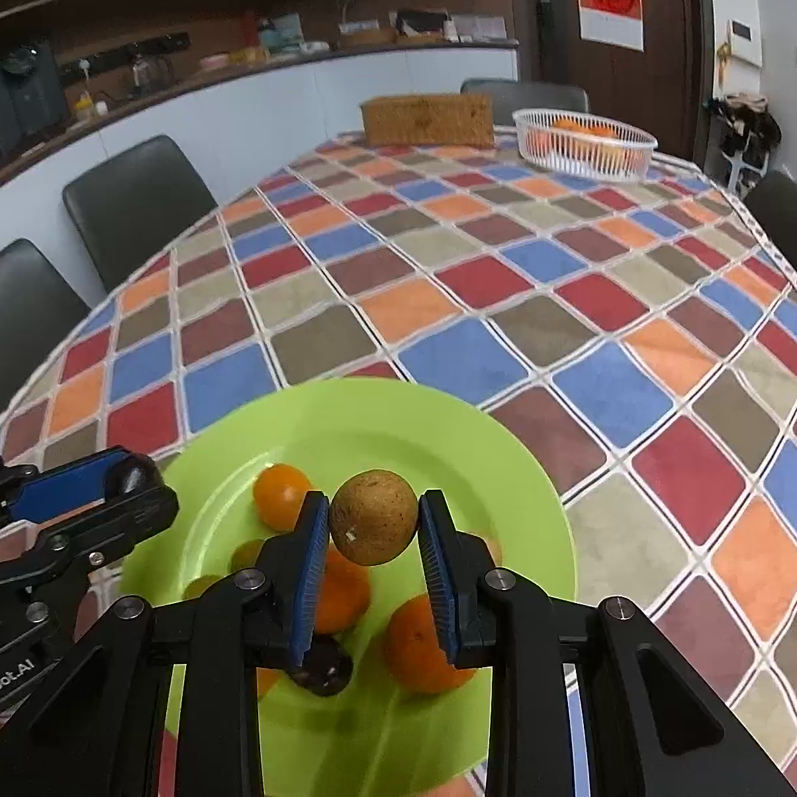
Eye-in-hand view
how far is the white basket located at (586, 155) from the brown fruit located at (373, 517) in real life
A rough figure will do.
0.66 metres
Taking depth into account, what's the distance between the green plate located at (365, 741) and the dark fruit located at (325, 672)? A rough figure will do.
0.04 metres
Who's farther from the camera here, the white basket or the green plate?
the white basket
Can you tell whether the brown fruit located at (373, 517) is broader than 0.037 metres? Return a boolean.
false
